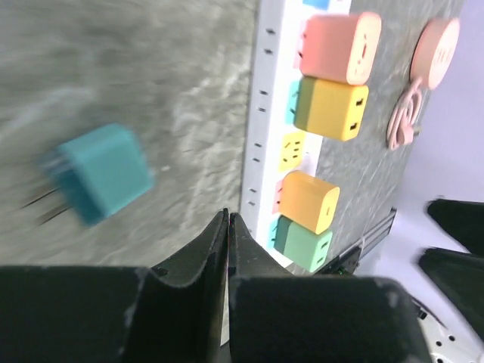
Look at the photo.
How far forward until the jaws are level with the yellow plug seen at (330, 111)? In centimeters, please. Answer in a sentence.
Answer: Looking down the gripper's axis, the fingertips are behind the yellow plug seen at (330, 111) by 10 centimeters.
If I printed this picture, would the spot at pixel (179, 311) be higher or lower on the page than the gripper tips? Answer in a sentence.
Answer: The spot at pixel (179, 311) is lower in the picture.
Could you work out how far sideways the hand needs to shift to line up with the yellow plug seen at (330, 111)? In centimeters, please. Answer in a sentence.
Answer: The lateral offset of the yellow plug seen at (330, 111) from the gripper fingertips is 7 centimeters right.
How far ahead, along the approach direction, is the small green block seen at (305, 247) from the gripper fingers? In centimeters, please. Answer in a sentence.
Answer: In the gripper's forward direction, the gap from the tips to the small green block seen at (305, 247) measures 4 centimeters.
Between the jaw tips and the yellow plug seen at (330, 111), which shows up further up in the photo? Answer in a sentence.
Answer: In the photo, the yellow plug seen at (330, 111) appears further up.
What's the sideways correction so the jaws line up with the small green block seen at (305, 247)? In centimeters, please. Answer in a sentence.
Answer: The arm's lateral step to align the jaws with the small green block seen at (305, 247) is 6 centimeters right.
